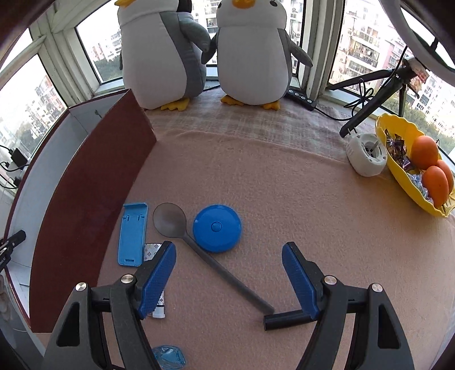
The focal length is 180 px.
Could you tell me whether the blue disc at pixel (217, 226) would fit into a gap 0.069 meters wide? yes
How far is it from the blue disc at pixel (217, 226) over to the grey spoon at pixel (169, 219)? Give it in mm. 56 millimeters
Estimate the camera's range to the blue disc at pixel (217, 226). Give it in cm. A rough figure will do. 17 centimeters
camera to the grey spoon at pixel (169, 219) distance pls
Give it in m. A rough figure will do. 0.19 meters
